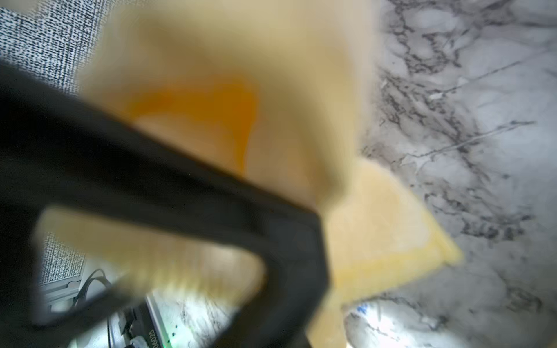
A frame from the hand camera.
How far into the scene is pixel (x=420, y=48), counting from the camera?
4.1 in.

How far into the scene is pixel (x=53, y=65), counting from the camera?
11.9 in.

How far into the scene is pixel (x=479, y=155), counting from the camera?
3.5 in.

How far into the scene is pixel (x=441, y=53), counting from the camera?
3.8 in.

